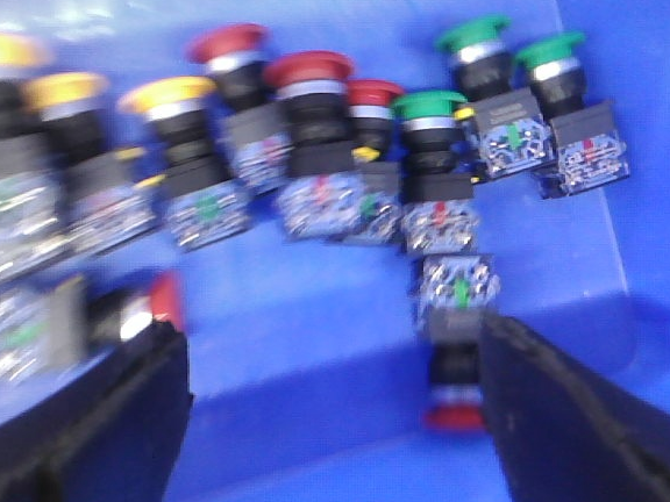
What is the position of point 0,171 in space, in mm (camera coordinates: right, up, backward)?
(-121, 29, -207)

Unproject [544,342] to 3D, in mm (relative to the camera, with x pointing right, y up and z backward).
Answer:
(37, -16, -102)

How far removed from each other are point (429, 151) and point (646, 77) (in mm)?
106

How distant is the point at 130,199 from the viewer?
0.796ft

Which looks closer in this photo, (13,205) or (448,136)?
(13,205)

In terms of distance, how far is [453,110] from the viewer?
277 mm

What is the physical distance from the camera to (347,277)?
0.289m

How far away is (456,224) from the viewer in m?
0.270

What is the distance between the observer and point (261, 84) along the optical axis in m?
0.258

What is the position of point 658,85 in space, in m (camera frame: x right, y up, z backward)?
(0.147, 0.076, -0.262)

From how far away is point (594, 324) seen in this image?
0.309 m

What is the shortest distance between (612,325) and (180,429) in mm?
265

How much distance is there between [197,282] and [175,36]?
120 millimetres

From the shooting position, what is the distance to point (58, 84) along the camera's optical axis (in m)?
0.233

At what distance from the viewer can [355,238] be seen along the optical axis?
26.5 centimetres

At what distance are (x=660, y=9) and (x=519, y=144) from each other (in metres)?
0.081

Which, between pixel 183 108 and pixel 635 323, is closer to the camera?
pixel 183 108

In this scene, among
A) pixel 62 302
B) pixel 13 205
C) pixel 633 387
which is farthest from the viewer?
pixel 633 387

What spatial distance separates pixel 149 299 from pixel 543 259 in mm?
201

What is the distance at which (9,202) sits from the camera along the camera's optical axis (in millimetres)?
209

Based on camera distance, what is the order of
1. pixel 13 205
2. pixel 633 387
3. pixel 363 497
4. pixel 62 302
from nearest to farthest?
pixel 13 205
pixel 62 302
pixel 363 497
pixel 633 387

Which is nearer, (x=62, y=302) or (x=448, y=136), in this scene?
(x=62, y=302)

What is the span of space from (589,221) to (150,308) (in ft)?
0.752
